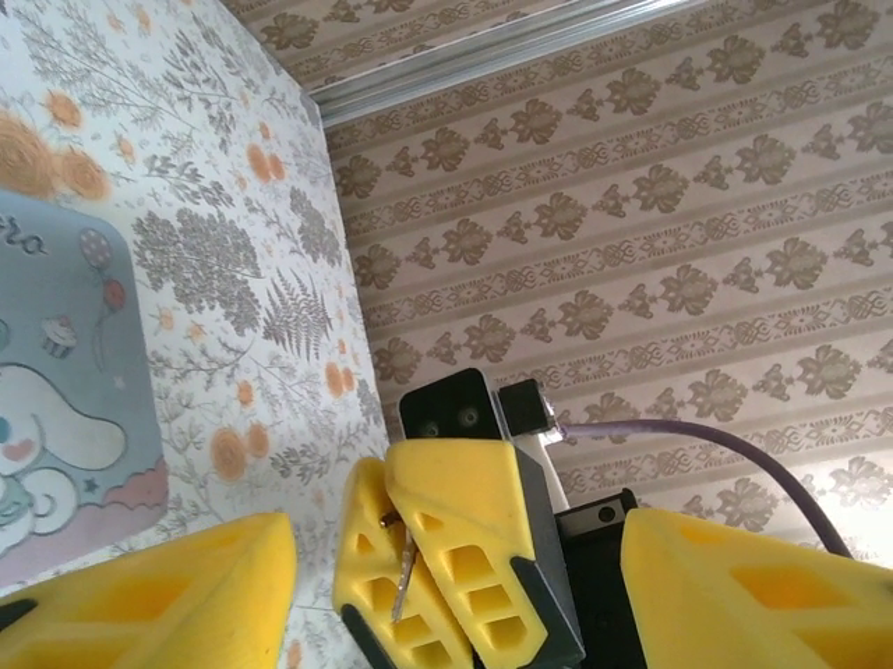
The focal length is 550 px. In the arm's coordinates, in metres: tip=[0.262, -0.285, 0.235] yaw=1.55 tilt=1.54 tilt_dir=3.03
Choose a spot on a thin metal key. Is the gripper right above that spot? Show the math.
Thin metal key: at (405, 566)
Spot straight below the gripper: left of the picture
Gap right in the picture ≈ 0.031 m
Gap up in the picture ≈ 0.019 m
Picture right, in the arm's axes = (cos(yaw), sin(yaw)) = (cos(1.55), sin(1.55)) = (0.021, 1.000)
Picture up, in the arm's axes = (-sin(yaw), cos(yaw)) = (-1.000, 0.021)
Move = gap right * picture right + gap up * picture up = 0.031 * (0.021, 1.000) + 0.019 * (-1.000, 0.021) = (-0.018, 0.031) m
Target = tip + move = (0.262, -0.285) + (-0.018, 0.031) = (0.244, -0.254) m
Distance to move = sqrt((-0.018)^2 + 0.031^2) = 0.036 m
Lined up (within 0.02 m)? 0.036 >= 0.02, so no
